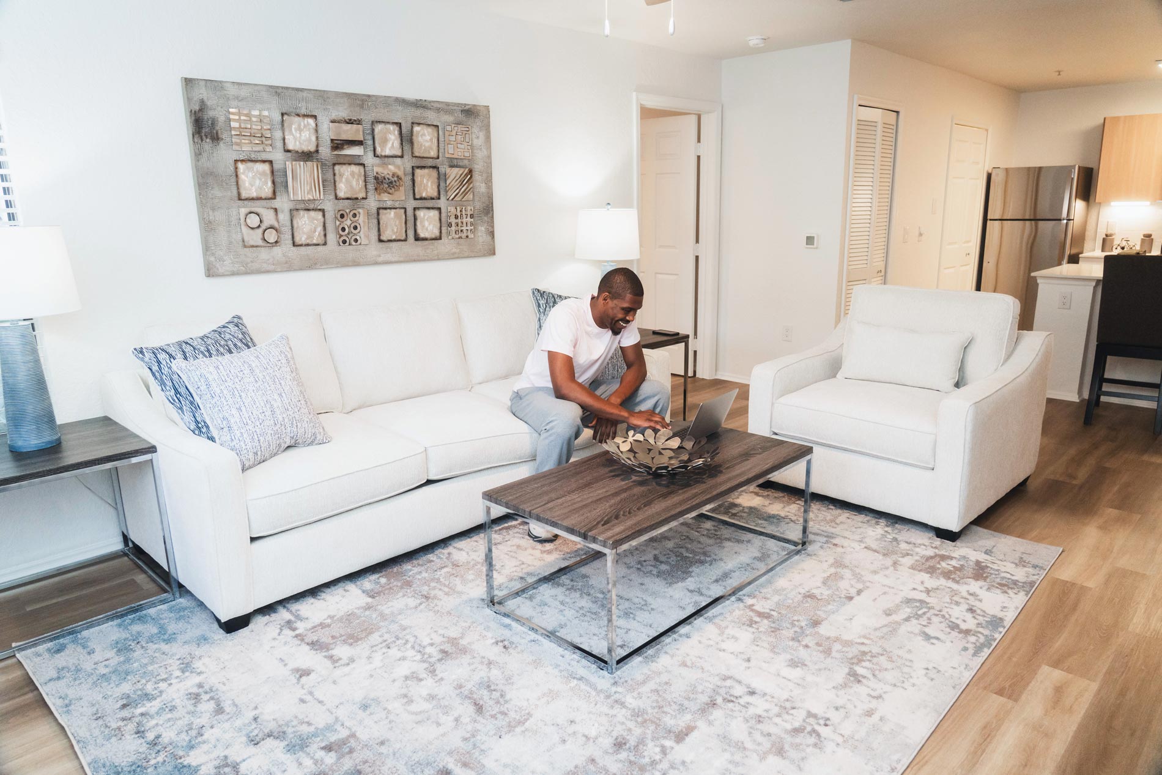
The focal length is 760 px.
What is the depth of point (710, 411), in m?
2.797
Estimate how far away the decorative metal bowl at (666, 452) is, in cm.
251.4
